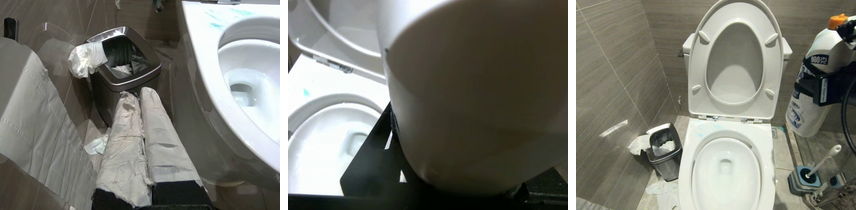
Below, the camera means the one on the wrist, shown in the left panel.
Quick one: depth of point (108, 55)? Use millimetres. 758 mm
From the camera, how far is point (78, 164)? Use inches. 15 in
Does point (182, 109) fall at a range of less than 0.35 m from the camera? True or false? false
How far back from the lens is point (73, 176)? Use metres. 0.36 m
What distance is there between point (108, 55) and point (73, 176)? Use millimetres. 494 mm
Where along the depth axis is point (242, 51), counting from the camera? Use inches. 25 in
